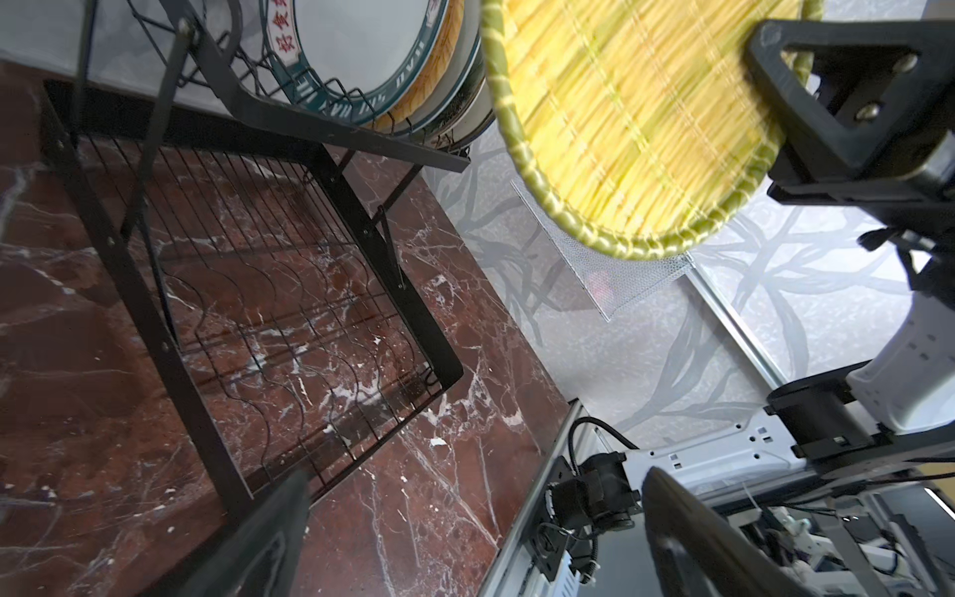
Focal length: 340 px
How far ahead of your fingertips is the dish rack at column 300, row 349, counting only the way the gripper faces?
about 264 mm
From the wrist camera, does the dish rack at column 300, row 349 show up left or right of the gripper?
left
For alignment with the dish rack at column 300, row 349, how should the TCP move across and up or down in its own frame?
207 mm to the left; 142 mm down
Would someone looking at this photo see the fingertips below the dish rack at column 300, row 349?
yes
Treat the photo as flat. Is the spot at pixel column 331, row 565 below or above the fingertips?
below
